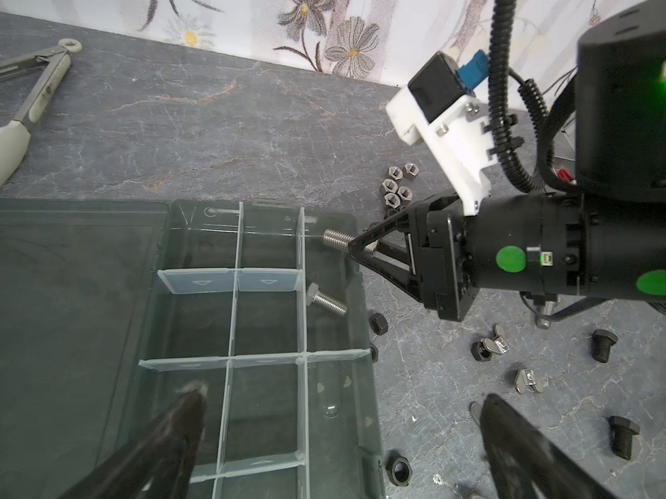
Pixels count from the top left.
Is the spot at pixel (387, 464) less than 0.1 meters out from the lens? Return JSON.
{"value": false}
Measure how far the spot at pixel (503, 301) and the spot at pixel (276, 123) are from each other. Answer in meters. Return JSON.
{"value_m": 0.418}
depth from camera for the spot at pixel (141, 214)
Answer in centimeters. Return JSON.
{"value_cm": 32.2}
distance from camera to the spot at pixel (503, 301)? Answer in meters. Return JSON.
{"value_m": 0.392}
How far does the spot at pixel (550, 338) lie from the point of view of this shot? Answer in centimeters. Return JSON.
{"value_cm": 38.5}
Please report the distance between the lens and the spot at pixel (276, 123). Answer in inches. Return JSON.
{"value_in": 17.1}
